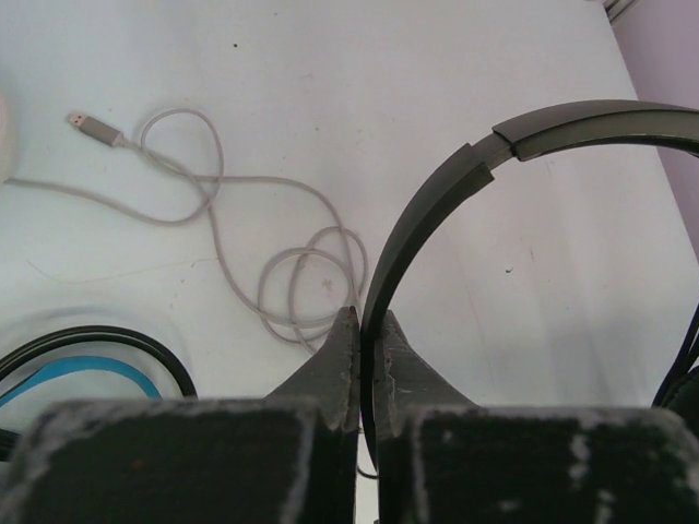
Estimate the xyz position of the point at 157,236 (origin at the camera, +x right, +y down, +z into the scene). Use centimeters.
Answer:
(-18.7, -2.5, 47.1)

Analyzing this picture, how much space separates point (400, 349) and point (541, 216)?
0.585m

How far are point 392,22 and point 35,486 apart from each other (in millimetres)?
705

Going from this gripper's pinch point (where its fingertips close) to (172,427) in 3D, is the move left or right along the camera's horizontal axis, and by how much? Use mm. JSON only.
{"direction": "left", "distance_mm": 19}

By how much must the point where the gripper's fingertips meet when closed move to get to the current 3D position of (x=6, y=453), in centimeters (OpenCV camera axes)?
(-25.7, 12.2, 20.5)

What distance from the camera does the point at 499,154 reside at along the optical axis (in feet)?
0.321

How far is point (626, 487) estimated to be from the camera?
0.030 m

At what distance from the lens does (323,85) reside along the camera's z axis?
0.578 meters

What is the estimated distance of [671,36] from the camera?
0.744 metres

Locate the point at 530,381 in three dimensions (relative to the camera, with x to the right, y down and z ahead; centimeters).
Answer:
(21.9, 14.5, 55.4)

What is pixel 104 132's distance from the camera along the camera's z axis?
47.6cm

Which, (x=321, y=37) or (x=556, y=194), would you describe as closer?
(x=321, y=37)

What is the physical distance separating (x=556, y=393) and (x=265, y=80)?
0.514 m

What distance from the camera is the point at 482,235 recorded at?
23.22 inches

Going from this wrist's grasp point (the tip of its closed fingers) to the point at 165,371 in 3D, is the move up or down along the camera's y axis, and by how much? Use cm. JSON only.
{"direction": "down", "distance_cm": 8.3}

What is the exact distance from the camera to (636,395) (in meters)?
0.598

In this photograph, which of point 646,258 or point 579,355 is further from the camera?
point 646,258

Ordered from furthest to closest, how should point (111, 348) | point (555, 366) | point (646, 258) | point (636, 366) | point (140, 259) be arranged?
1. point (646, 258)
2. point (636, 366)
3. point (555, 366)
4. point (140, 259)
5. point (111, 348)

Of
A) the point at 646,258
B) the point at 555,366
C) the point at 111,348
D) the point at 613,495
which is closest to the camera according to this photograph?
the point at 613,495

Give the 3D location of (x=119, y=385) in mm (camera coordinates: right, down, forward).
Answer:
(-202, 110, 425)

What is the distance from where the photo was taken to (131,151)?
1.593 feet

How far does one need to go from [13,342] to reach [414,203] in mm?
432

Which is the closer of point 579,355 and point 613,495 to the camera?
point 613,495

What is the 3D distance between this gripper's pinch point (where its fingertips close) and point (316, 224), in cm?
38.3

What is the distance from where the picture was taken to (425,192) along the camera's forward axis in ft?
0.357

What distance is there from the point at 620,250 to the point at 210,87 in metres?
0.592

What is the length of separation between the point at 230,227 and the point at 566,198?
46.4 cm
